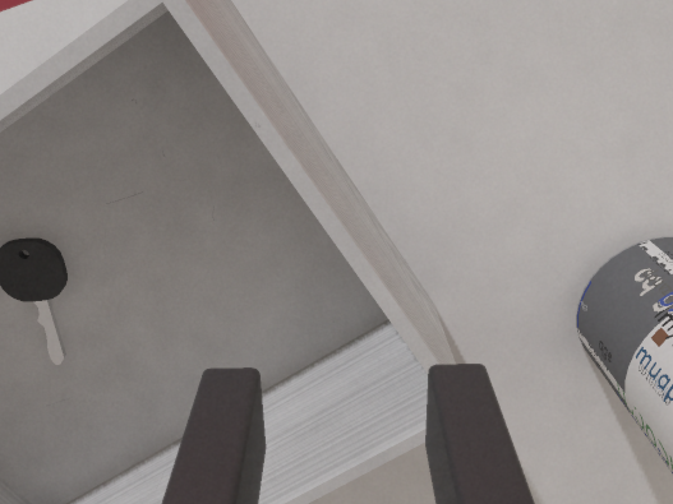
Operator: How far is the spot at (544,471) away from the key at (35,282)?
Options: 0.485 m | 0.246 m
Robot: 0.246 m
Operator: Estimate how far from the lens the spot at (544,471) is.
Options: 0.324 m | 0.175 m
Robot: 0.324 m
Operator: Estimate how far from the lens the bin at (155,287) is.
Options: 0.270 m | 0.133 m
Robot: 0.270 m
